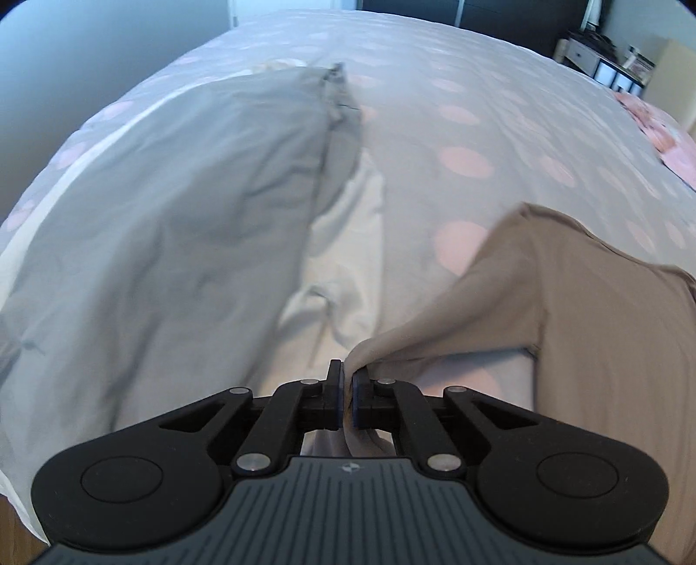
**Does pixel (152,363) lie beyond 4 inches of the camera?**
yep

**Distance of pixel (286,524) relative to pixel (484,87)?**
My estimate is 30.3 inches.

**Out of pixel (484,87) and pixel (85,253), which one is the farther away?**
Pixel (484,87) is deeper.

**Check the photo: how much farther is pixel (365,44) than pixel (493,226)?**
The gap is 13.7 inches.

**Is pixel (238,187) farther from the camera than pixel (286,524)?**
yep

